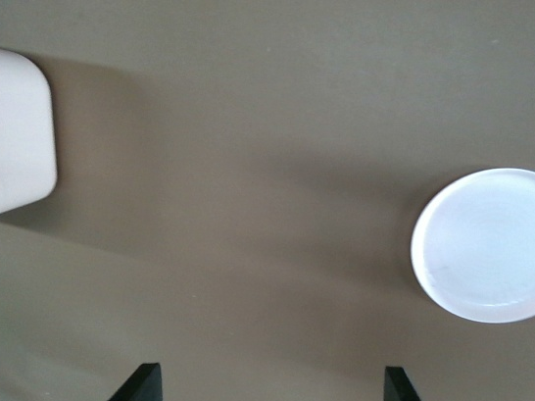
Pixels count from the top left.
Seen from my wrist camera, is the round pale disc at x=501, y=245 above or below my line, and how far?
Answer:
0.018 m up
remaining end effector advance to the round pale disc at x=501, y=245?
Answer:
0.275 m
So is the round pale disc at x=501, y=245 left of the fingers, or right of them?
Answer:
right
